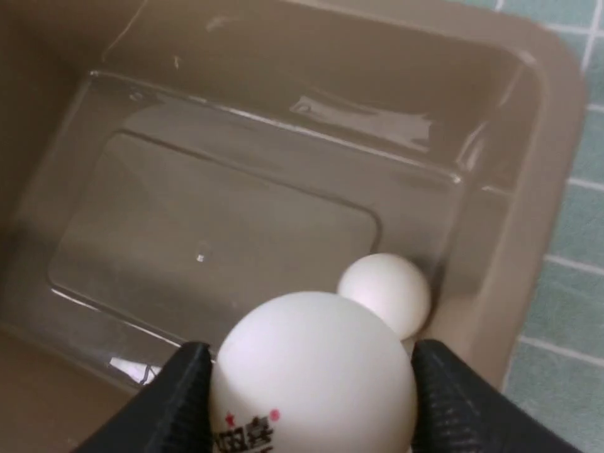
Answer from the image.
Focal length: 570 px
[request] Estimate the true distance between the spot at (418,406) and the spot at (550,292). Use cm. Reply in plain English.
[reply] The Euclidean distance from the spot at (418,406) to the spot at (550,292) measures 18.1 centimetres.
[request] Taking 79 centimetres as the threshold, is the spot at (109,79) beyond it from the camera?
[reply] No.
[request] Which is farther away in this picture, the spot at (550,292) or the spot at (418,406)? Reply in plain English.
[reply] Depth comparison of the spot at (550,292) and the spot at (418,406): the farther is the spot at (550,292).
